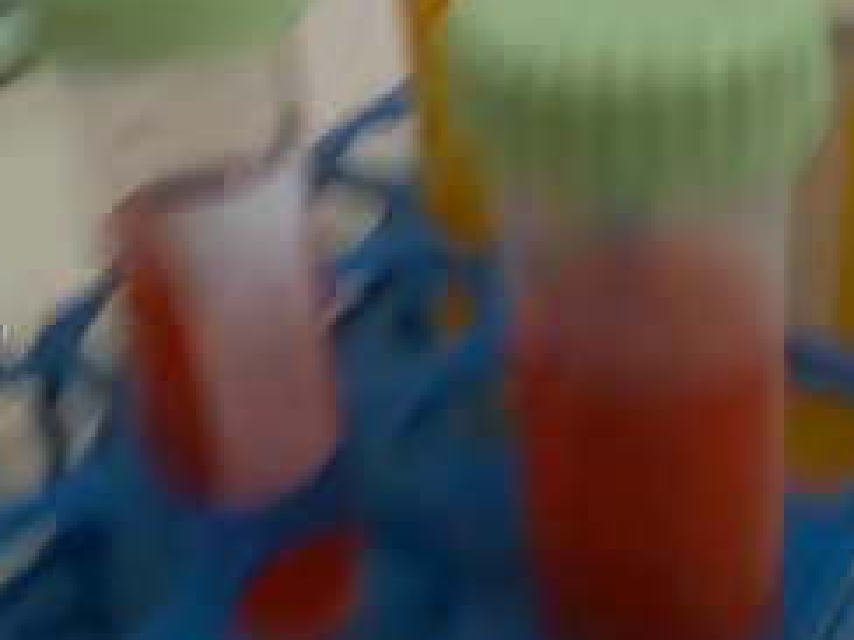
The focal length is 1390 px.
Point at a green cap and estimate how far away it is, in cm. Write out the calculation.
Pixel: (642, 68)
Endpoints: (454, 88), (826, 49)
Span in pixels = sqrt((826 - 454)**2 + (88 - 49)**2) = 374 px
Actual span ~ 3.2 cm
Distance = focal length * actual span / span in pixels = 1390 * 3.2 / 374 = 11.9 cm
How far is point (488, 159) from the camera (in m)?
0.13
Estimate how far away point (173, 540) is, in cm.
18.0
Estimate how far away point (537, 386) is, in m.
0.14
